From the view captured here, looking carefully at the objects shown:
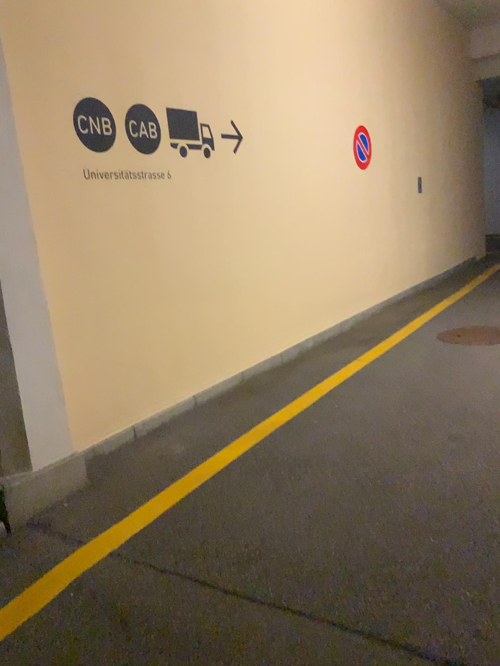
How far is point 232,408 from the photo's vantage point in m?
4.13

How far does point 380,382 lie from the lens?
4.37m

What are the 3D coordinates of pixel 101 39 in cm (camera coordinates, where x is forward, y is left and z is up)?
(349, 93, 181)

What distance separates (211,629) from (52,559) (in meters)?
0.91

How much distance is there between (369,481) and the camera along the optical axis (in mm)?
2844

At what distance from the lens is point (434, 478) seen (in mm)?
2805

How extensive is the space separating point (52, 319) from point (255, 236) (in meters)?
2.16

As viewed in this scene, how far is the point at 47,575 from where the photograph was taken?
93.9 inches

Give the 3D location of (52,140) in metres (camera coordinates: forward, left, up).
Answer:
(3.21, 1.14, 1.08)

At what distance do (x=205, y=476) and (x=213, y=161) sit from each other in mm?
2529

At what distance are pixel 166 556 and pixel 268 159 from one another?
3.64 metres

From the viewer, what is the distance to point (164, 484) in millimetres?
3068

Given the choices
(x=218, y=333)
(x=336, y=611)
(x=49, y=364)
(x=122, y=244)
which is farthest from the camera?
(x=218, y=333)

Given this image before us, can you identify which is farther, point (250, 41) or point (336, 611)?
point (250, 41)

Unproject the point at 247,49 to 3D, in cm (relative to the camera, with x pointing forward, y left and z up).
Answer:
(475, 1, 238)

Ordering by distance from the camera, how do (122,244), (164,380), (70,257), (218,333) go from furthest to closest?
1. (218,333)
2. (164,380)
3. (122,244)
4. (70,257)

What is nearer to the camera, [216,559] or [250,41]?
[216,559]

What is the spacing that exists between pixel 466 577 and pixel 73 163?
2.98 metres

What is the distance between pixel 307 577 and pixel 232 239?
3.03m

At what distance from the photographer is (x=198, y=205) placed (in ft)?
14.1

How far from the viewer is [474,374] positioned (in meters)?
4.27

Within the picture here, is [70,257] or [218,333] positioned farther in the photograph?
[218,333]

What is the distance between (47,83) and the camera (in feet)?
10.4
